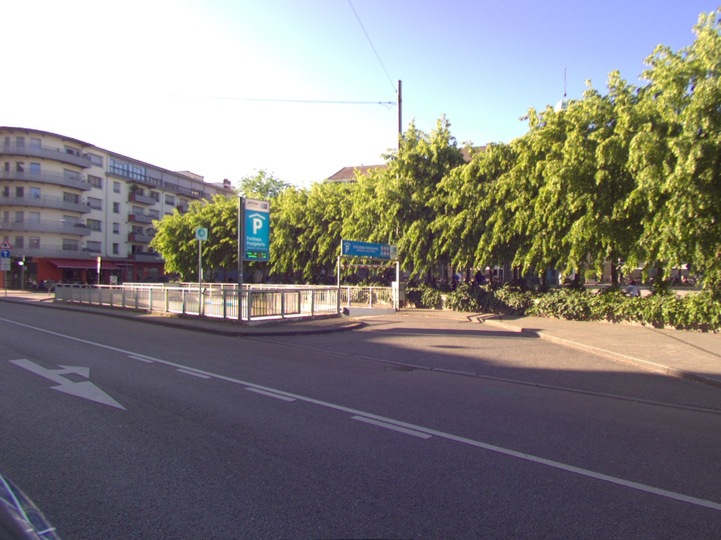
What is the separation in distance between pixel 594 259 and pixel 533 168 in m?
3.55

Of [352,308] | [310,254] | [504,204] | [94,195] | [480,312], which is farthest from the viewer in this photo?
[94,195]

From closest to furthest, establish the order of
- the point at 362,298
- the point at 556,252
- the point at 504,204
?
1. the point at 556,252
2. the point at 504,204
3. the point at 362,298

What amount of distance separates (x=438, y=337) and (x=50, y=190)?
58598 mm

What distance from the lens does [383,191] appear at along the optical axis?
1983 cm

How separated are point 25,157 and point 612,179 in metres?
60.5

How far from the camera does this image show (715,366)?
7.48 metres

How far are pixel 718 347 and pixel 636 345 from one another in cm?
165

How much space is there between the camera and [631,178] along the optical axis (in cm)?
1294

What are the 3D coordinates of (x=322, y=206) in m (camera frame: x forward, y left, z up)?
(28.19, 2.34, 3.88)

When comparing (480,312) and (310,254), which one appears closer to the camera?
(480,312)

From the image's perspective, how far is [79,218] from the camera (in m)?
57.6

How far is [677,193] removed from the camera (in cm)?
1183

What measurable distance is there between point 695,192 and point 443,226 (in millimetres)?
8981

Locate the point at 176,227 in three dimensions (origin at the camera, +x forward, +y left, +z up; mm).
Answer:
(35448, 14373, 3278)

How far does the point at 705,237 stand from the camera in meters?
11.2

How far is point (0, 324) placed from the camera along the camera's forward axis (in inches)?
599

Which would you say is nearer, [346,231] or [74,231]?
[346,231]

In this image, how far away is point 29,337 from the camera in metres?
11.9

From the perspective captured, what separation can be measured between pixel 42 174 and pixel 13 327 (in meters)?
49.3

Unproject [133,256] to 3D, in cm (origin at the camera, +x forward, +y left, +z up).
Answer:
(6467, 3237, 182)

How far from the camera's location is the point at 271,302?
14.5 metres

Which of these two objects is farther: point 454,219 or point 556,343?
point 454,219
